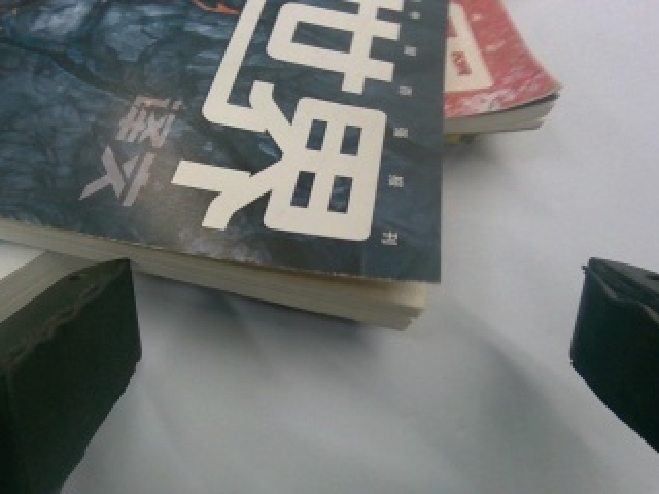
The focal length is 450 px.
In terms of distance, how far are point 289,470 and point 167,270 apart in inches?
1.95

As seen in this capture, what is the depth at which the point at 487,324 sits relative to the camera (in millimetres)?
114

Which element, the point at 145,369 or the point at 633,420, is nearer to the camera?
the point at 633,420

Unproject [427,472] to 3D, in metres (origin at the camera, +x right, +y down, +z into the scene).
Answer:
(0.021, 0.048, 0.096)

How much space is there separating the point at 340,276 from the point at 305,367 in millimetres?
31

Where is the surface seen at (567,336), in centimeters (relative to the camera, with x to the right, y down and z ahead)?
(6.0, 2.3, 11.5)

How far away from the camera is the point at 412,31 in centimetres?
11.6

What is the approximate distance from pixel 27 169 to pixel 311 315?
6.8 cm

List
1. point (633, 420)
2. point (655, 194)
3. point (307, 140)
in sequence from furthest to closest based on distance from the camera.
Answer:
1. point (655, 194)
2. point (307, 140)
3. point (633, 420)

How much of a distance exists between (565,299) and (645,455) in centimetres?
3.8

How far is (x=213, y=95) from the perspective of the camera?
0.099 meters

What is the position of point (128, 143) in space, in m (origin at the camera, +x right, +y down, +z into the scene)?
(-0.041, -0.021, 0.090)

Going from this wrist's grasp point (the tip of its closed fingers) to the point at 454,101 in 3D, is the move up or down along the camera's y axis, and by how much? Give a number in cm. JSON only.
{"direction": "up", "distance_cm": 4.5}

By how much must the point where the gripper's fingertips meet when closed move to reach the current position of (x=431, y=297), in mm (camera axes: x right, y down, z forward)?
(21, 7, 3)

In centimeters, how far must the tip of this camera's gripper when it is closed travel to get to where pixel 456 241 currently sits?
3.3

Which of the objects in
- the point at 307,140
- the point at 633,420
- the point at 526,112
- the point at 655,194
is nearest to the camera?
the point at 633,420

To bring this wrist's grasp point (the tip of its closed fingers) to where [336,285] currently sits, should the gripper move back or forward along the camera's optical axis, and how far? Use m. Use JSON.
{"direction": "back", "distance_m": 0.029}

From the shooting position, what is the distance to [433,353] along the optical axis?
0.109 metres

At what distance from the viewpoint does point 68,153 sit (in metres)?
0.087

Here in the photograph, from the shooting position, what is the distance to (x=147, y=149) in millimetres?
90

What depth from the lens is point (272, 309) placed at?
0.110 metres

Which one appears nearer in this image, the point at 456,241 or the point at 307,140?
the point at 307,140

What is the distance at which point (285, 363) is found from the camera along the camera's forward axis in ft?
0.341

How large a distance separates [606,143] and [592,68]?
0.036m

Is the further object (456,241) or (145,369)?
(456,241)

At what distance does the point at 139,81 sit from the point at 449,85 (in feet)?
0.259

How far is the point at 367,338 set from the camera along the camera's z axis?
109 mm
